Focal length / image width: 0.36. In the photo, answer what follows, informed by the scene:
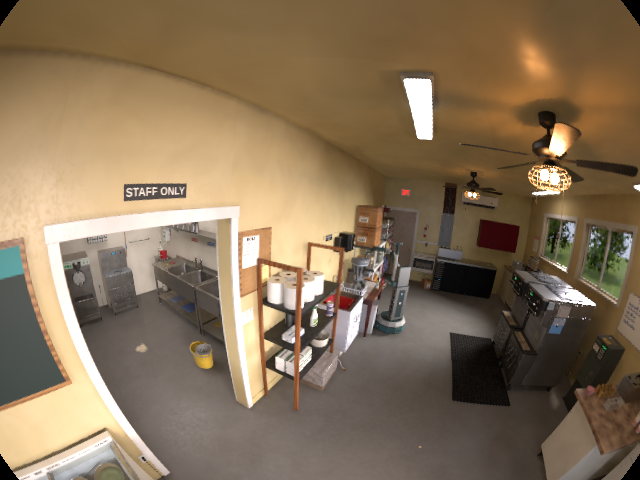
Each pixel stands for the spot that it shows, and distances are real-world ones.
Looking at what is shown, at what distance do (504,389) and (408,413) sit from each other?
5.193 ft

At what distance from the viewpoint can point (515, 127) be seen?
1182 mm

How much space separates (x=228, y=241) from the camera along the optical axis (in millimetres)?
1682

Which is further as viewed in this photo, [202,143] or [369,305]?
[369,305]

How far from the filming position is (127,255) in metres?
3.795

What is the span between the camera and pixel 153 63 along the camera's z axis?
751 millimetres

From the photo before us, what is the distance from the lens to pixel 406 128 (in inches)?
75.76

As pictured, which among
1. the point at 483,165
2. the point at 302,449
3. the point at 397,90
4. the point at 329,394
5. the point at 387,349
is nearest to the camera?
the point at 397,90

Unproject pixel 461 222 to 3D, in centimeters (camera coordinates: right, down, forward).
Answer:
(403.9, -50.0, 576.9)

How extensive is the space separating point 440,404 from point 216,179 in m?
3.361

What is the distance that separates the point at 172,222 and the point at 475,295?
674.1 centimetres

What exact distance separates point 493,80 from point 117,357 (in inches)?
189.96

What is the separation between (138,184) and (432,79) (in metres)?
1.656

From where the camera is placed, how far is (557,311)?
1664mm

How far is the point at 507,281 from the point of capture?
4.888 m

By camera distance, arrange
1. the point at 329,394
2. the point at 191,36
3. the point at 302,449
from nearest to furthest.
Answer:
the point at 191,36
the point at 302,449
the point at 329,394

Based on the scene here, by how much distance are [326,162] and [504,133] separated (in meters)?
2.136

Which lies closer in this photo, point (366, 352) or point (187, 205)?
point (187, 205)

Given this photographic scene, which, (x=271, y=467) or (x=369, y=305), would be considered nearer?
(x=271, y=467)

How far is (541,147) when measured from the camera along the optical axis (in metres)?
0.835

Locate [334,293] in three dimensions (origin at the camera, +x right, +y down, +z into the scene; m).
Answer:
(0.230, 0.849, 3.613)

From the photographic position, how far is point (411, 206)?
20.934ft

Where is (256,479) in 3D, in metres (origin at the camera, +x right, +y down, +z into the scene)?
(-0.551, 2.078, 1.183)
